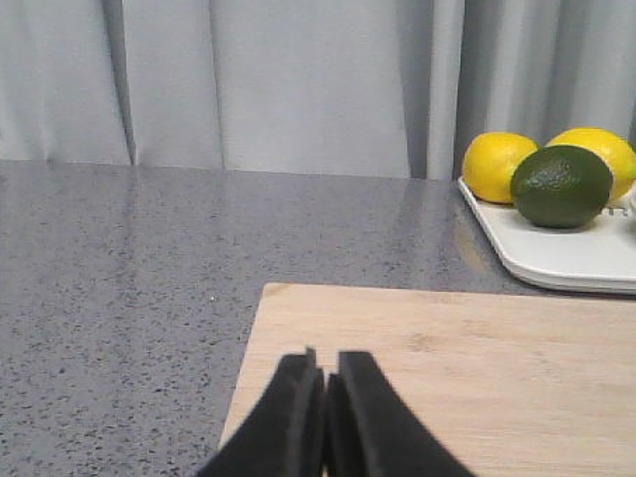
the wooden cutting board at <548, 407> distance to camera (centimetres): 28.3
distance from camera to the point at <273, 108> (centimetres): 68.4
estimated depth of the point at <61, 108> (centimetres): 67.4
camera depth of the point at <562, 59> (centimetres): 71.1
